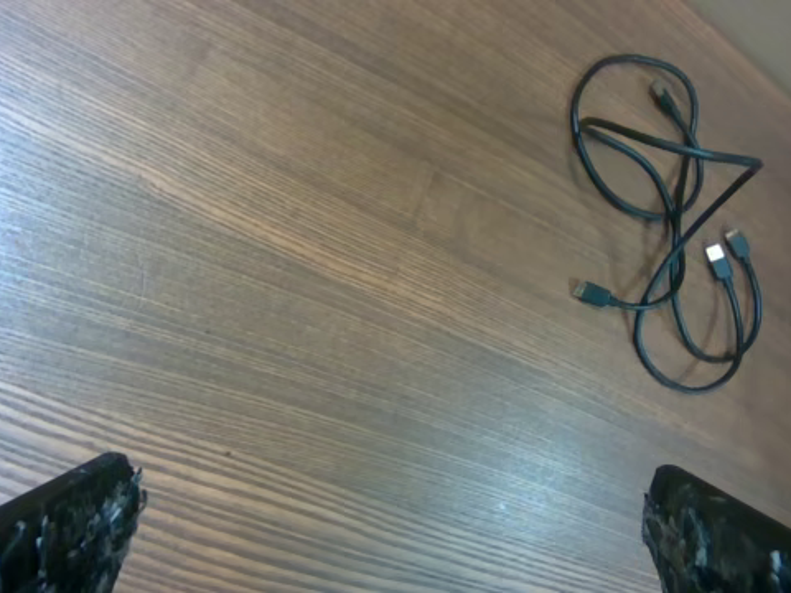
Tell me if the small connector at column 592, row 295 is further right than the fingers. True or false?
true
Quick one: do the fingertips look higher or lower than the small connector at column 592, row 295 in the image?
The fingertips are lower in the image.
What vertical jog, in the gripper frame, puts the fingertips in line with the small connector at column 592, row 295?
Move 111 mm down.
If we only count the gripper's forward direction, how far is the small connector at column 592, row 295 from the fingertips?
308 mm along the approach axis.
